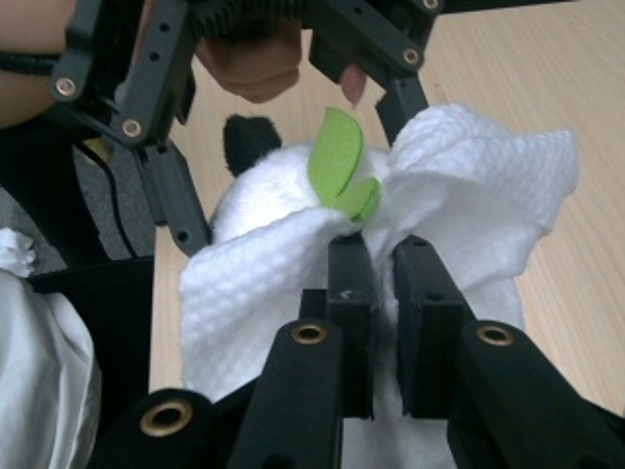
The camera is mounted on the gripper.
[request] I need to know which is nearer the camera, the point at [247, 438] or the white paper towel near [495, 186].
A: the white paper towel near [495, 186]
B: the point at [247, 438]
[reply] B
[request] Give me the depth of the leaf near [336, 159].
A: 28 cm
B: 18 cm
C: 44 cm
D: 11 cm
[reply] D
[request] Depth comparison between the point at [94, 303] and the point at [532, 165]: which is farther?
A: the point at [532, 165]
B: the point at [94, 303]
[reply] B
[request] From the white paper towel near [495, 186], how far is the leaf near [336, 159]?
A: 2 cm
B: 4 cm
[reply] B
[request] Can you measure the point at [155, 174] to the point at [247, 438]?
A: 21 cm
B: 11 cm
[reply] B
[request] Estimate how far from the lens the point at [112, 325] is.
A: 43 cm
B: 80 cm
[reply] A
[request] The point at [420, 176] vs the point at [155, 174]: is the first one nearer the camera?
A: No
B: Yes
[reply] B
